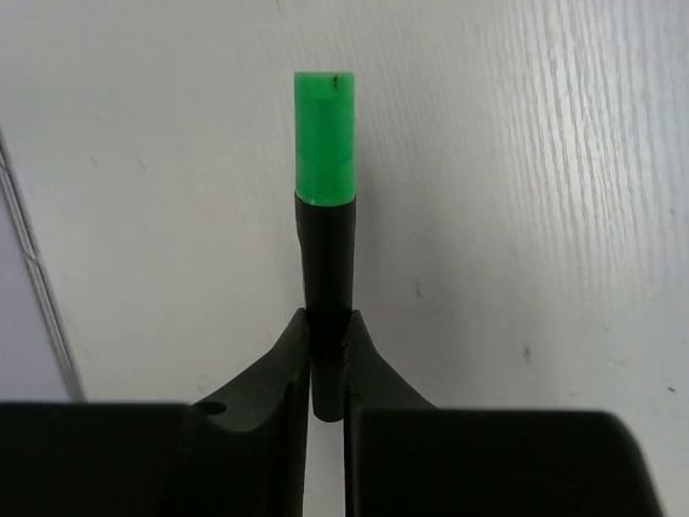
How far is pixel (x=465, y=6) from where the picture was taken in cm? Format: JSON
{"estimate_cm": 21.7}
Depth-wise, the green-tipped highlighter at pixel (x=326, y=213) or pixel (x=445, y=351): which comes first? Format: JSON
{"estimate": "green-tipped highlighter at pixel (x=326, y=213)"}
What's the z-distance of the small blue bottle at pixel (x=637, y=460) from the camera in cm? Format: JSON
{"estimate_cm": null}
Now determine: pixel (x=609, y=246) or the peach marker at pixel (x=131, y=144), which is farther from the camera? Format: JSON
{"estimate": null}
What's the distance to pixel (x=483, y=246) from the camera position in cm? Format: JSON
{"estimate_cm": 23.3}
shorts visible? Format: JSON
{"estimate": false}
